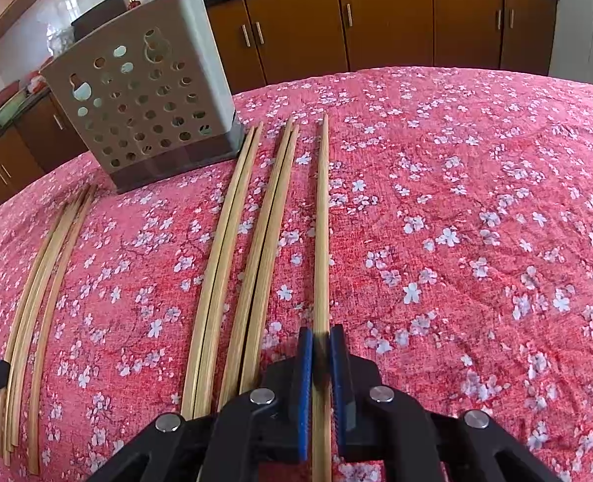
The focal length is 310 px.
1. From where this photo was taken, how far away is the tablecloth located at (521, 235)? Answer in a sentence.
The tablecloth located at (521, 235) lies at roughly 13.6 cm from the camera.
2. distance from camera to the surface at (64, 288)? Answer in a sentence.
Along the camera's viewing axis, the surface at (64, 288) is 18.8 cm out.
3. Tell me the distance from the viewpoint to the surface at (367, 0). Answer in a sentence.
The estimated depth of the surface at (367, 0) from the camera is 97.1 cm.
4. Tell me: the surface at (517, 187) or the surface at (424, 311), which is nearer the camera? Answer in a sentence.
The surface at (517, 187) and the surface at (424, 311) differ in depth, and the closer of them is the surface at (424, 311).
